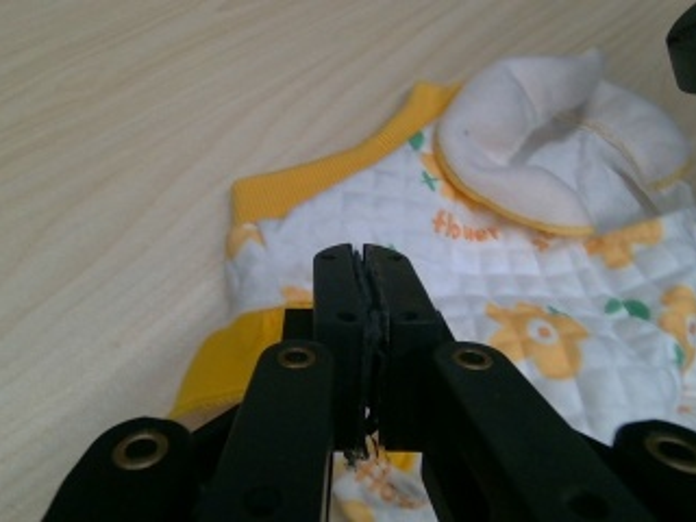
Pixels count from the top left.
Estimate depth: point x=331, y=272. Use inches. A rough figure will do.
4 inches
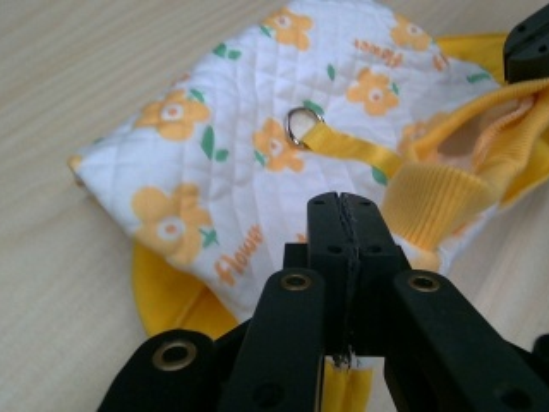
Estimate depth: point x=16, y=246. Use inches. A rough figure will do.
6 inches
